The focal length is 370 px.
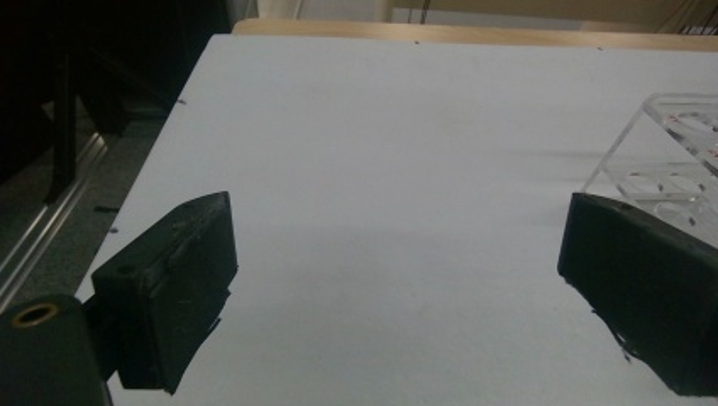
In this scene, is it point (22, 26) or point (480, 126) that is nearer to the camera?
point (480, 126)

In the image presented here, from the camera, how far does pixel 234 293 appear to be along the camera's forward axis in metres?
0.169

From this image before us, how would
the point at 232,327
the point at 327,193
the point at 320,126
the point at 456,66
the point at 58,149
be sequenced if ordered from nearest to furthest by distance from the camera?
the point at 232,327 < the point at 327,193 < the point at 320,126 < the point at 456,66 < the point at 58,149

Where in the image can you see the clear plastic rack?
(678, 153)

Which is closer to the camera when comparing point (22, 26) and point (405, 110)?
point (405, 110)

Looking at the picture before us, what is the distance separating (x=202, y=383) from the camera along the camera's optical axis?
0.142 meters

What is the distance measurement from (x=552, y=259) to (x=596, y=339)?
4.3cm

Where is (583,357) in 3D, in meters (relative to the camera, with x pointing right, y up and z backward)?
(0.097, -0.067, -0.158)

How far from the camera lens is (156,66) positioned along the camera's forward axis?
3.909 ft

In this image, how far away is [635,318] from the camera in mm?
78

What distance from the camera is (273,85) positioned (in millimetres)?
297

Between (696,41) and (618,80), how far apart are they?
0.256 metres

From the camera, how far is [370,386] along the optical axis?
14.5cm

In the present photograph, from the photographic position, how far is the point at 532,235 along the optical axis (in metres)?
0.204

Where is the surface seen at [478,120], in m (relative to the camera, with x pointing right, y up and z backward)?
(0.091, 0.063, -0.281)

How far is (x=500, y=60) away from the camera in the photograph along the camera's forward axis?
0.358 metres

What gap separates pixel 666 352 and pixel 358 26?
446 millimetres

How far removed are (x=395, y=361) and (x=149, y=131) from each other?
1.418m
